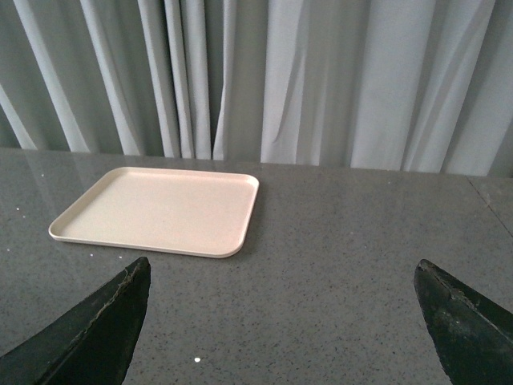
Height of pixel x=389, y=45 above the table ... 9.7 inches
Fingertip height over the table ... 9.5 inches
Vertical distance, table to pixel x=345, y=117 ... 4.3 inches
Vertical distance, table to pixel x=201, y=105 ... 5.1 inches
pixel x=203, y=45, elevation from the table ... 9.5 inches
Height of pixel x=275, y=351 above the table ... 0.0 inches
